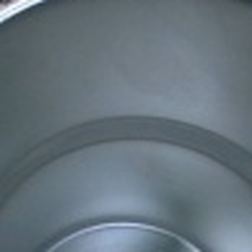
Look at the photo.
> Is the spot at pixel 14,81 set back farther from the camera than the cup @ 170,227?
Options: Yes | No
No
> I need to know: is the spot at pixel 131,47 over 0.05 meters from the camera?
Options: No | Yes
Yes
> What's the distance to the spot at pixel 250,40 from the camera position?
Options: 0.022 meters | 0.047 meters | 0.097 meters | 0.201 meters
0.097 meters
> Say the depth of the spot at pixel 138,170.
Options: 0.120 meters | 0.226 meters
0.120 meters
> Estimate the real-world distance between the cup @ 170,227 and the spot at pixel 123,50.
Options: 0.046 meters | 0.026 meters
0.046 meters
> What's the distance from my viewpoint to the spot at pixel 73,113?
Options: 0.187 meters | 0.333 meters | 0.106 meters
0.106 meters
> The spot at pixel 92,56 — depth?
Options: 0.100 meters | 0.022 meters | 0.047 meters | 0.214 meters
0.100 meters
